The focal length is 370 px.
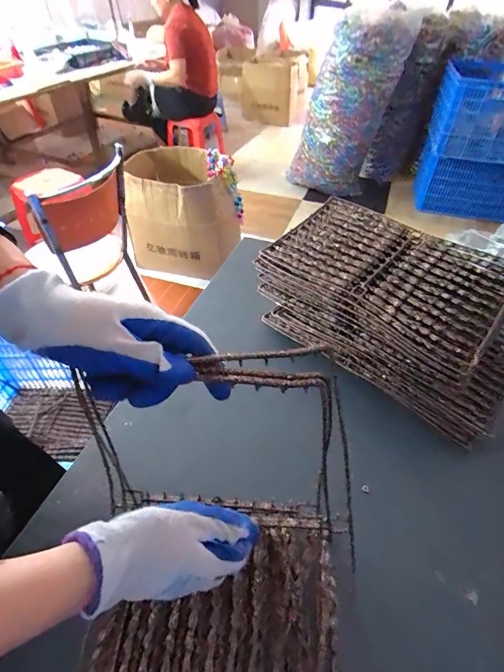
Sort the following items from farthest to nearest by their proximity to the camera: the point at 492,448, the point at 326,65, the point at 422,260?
the point at 326,65
the point at 422,260
the point at 492,448

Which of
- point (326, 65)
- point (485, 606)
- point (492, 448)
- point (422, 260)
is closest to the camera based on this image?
point (485, 606)

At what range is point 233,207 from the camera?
177.6 cm

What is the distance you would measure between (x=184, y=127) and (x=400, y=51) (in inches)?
53.12

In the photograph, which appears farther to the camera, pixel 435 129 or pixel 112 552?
pixel 435 129

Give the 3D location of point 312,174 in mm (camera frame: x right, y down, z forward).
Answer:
(404, -1079, 2419)

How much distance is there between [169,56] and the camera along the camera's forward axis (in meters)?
2.11

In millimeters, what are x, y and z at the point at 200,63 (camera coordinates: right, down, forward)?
(-294, -1597, 2143)

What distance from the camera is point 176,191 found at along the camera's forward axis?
154.7cm

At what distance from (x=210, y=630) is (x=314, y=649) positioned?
0.336 feet

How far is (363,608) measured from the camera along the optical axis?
46.9 centimetres

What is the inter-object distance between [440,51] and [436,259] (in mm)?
2387

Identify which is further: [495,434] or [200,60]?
[200,60]

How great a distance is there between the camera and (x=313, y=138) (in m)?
2.28

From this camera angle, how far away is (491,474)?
0.48 metres

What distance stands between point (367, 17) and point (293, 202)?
3.320 feet

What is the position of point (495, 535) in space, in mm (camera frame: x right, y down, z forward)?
(304, 248, 449)

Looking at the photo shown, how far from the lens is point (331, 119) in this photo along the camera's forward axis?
215.5cm

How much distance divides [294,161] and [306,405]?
2.42 metres

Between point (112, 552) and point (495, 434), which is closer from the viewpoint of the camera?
point (112, 552)

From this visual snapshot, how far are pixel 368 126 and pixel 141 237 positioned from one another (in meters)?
1.48

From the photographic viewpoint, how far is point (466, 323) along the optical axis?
489 mm

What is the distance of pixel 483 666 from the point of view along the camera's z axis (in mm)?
407
